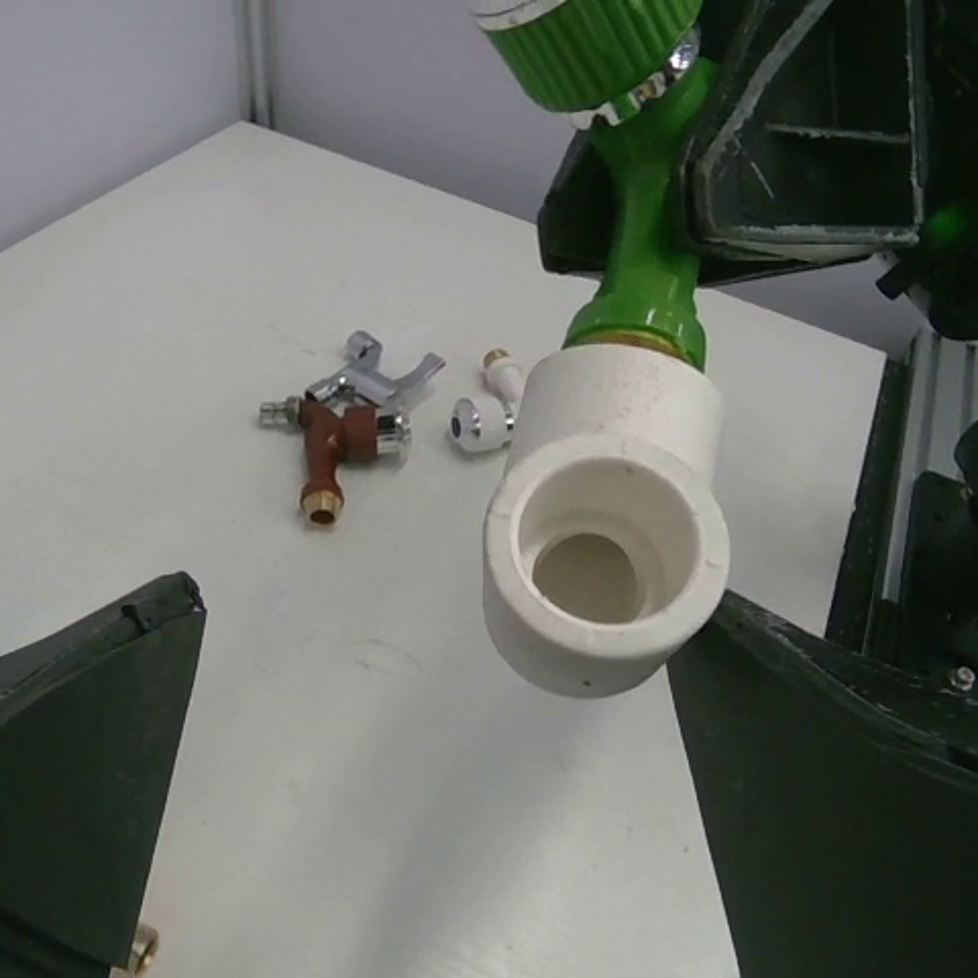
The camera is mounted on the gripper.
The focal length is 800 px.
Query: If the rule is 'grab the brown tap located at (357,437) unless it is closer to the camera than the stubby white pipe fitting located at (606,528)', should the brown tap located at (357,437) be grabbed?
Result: Yes
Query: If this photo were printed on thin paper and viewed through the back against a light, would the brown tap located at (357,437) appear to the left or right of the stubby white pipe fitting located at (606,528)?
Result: Right
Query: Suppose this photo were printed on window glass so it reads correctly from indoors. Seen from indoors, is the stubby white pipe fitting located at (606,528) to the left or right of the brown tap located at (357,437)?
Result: Right
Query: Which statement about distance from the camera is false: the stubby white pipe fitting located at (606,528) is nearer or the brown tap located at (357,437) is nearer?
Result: The brown tap is nearer
